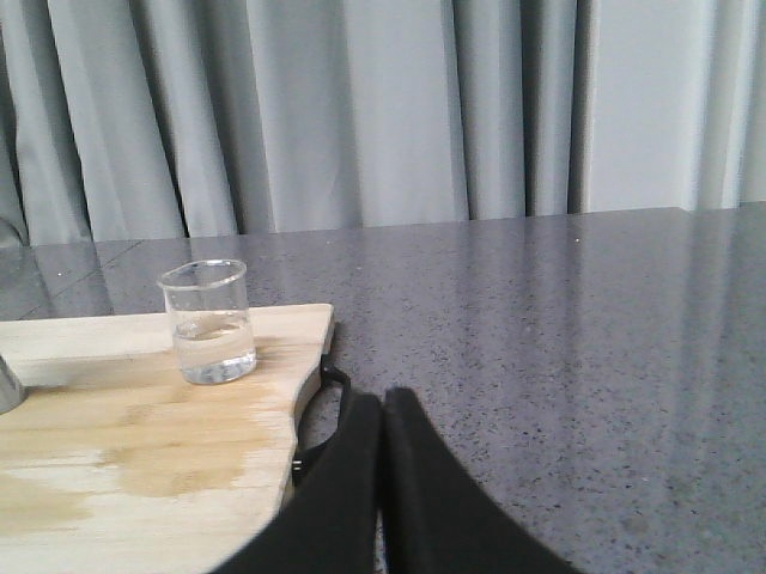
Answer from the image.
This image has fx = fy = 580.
lateral correction for the black loop handle at (326, 408) ... left
end effector to the black loop handle at (326, 408) axial ... 187 millimeters
